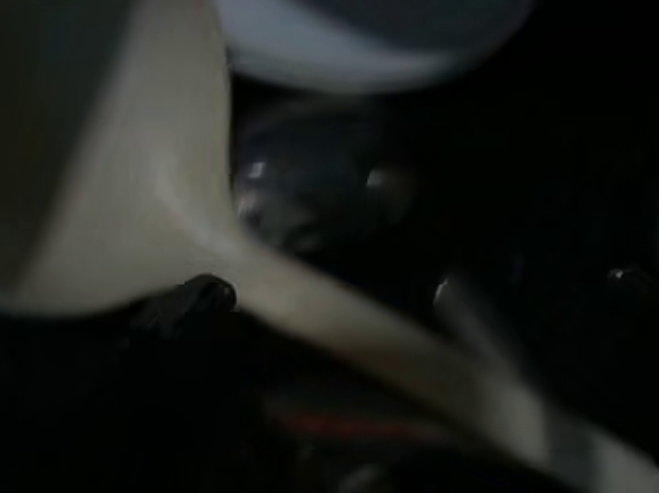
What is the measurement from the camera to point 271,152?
0.183 meters

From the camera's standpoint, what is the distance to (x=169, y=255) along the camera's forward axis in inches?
5.33

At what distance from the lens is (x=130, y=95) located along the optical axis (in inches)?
5.22

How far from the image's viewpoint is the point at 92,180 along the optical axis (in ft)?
0.419

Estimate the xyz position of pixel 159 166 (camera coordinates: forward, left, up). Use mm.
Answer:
(140, 33, 16)

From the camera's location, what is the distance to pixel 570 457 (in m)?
0.155

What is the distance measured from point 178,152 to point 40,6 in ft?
0.134

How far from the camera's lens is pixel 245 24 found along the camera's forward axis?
0.173m

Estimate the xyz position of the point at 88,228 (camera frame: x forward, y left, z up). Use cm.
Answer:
(12.7, 4.3, 0.3)

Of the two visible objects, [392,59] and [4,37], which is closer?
[4,37]

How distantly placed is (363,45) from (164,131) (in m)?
0.071

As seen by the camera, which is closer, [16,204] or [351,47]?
[16,204]

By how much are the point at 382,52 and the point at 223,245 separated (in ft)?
0.256

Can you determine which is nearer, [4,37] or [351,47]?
[4,37]

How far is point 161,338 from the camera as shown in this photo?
8.9 centimetres

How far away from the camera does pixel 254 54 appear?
0.173 m

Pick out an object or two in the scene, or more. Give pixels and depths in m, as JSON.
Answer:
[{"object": "white ladle", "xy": [57, 135], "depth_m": 0.122}]

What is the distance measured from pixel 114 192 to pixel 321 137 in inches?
2.95
